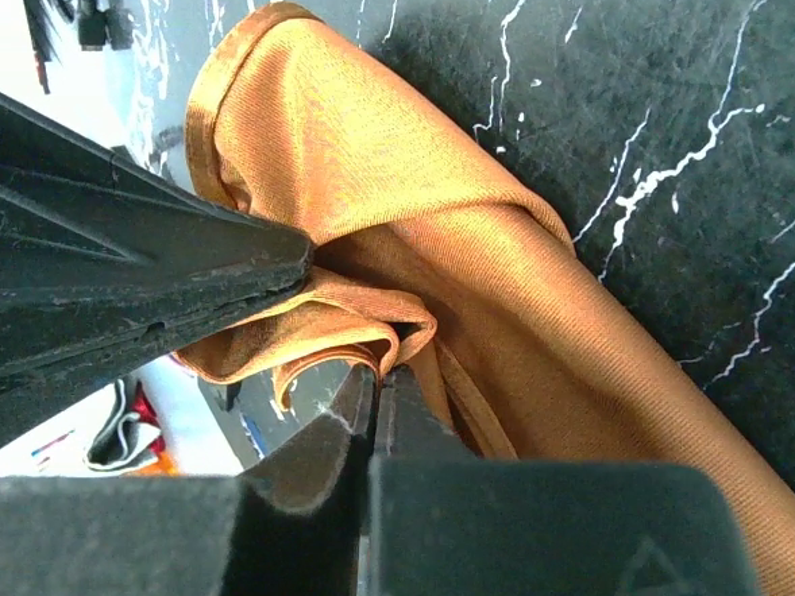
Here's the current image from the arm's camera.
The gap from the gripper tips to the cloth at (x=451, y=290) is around 0.033 meters.
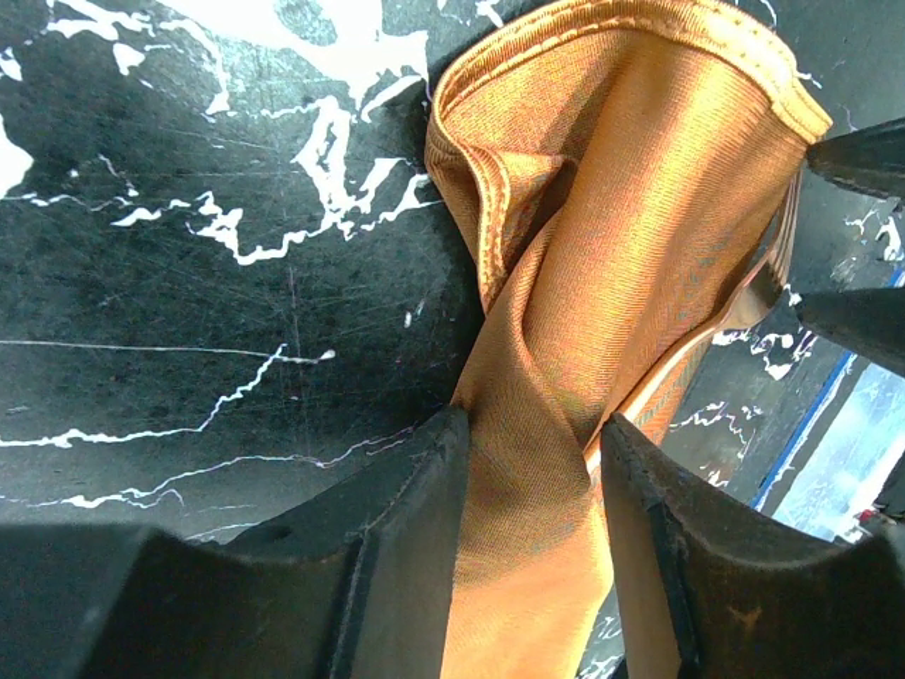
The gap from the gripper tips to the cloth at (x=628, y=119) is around 0.072 meters.
